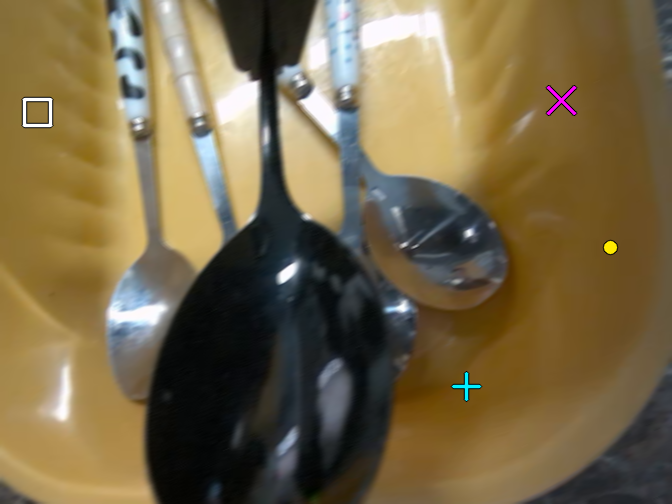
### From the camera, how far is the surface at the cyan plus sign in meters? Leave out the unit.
0.11

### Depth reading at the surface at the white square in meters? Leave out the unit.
0.12

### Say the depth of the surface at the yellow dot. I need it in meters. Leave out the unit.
0.09

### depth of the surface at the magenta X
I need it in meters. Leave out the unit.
0.10

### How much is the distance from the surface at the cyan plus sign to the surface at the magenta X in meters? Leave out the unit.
0.07

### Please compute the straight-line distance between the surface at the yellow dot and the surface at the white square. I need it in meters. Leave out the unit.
0.16

